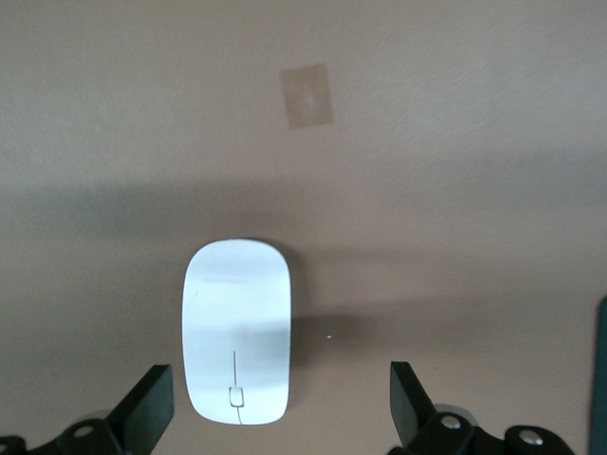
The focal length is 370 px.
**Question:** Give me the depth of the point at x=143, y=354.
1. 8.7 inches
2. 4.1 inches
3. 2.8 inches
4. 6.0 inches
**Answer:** 1

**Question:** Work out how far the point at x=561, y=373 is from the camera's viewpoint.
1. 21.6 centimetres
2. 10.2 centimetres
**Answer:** 1

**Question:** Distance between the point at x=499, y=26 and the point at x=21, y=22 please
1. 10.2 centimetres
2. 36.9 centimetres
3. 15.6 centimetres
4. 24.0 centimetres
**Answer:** 4

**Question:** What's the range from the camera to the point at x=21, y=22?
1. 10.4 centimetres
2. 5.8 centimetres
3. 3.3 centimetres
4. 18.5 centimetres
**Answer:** 4

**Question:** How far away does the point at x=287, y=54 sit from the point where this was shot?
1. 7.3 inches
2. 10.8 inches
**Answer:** 1

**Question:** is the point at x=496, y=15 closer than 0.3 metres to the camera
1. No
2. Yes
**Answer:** 2

